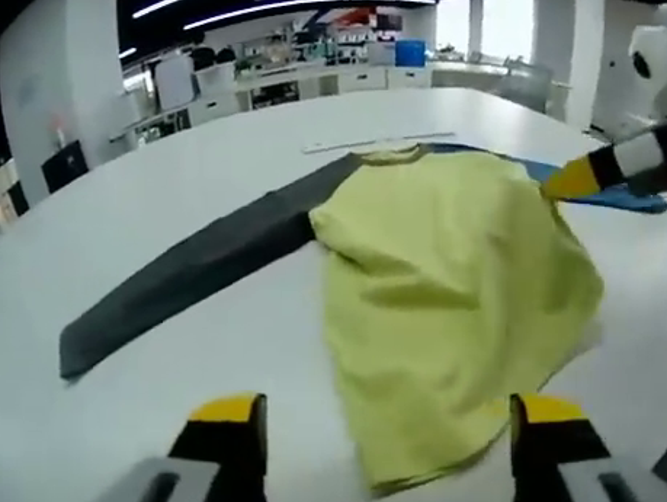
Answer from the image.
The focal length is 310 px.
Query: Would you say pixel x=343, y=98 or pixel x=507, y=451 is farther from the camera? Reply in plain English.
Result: Pixel x=343, y=98 is further.
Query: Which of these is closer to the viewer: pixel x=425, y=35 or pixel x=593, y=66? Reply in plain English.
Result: Closer: pixel x=593, y=66
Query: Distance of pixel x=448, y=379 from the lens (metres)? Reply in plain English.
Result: Its depth is about 0.164 meters.
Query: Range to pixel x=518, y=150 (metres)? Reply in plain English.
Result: Estimated at 0.457 meters.
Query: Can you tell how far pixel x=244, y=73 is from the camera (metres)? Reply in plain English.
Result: 4.414 meters.
